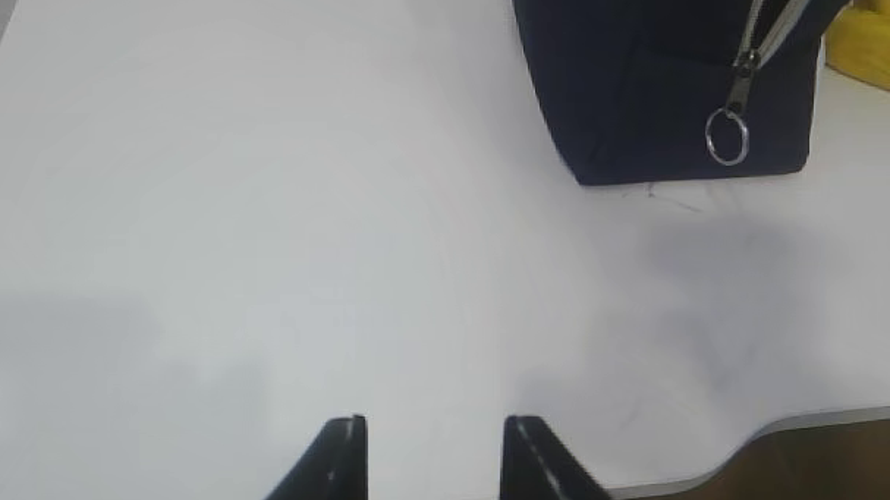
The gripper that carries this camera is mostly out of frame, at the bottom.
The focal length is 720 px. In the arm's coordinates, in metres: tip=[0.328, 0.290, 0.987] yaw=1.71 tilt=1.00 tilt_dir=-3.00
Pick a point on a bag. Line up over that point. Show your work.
Bag: pixel (673, 60)
Where the gripper would land: below the image
Offset right in the image ≈ 0.123 m
Offset up in the image ≈ 0.265 m
Image right, in the arm's axes = (cos(yaw), sin(yaw)) = (cos(1.71), sin(1.71)) = (-0.139, 0.990)
Image up, in the arm's axes = (-sin(yaw), cos(yaw)) = (-0.990, -0.139)
Move = offset right × image right + offset up × image up = 0.123 × (-0.139, 0.990) + 0.265 × (-0.990, -0.139) = (-0.279, 0.085) m
Target = tip + move = (0.328, 0.290) + (-0.279, 0.085) = (0.049, 0.375) m
Length of the move = √((-0.279)² + 0.085²) = 0.292 m
Already lined up (within 0.02 m)? 0.292 ≥ 0.02, so no
